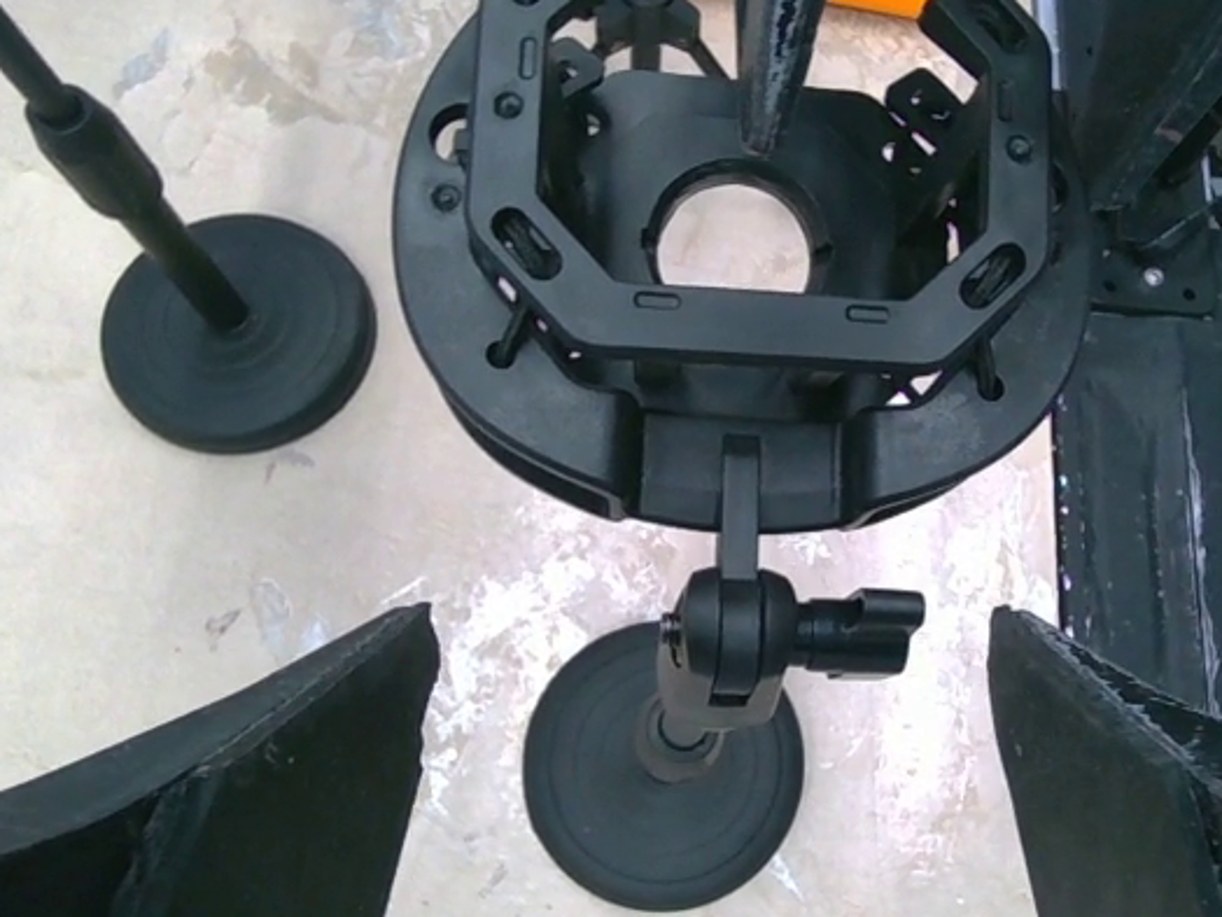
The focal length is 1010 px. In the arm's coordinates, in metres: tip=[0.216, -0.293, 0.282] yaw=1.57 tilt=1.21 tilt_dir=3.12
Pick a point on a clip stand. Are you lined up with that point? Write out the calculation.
Clip stand: pixel (663, 757)
Where the gripper would land if it went straight down: (710, 633)
Gap right in the picture ≈ -0.009 m
Gap up in the picture ≈ 0.005 m (measured in the arm's xy plane; from this camera angle, the point appears below the landing spot)
Picture right, in the arm's axes = (cos(yaw), sin(yaw)) = (cos(1.57), sin(1.57)) = (0.001, 1.000)
Picture up, in the arm's axes = (-sin(yaw), cos(yaw)) = (-1.000, 0.001)
Move = gap right * picture right + gap up * picture up = -0.009 * (0.001, 1.000) + 0.005 * (-1.000, 0.001) = (-0.005, -0.009) m
Target = tip + move = (0.216, -0.293) + (-0.005, -0.009) = (0.211, -0.302) m
Distance to move = sqrt((-0.005)^2 + (-0.009)^2) = 0.010 m
Lined up (within 0.02 m)? 0.010 < 0.02, so yes
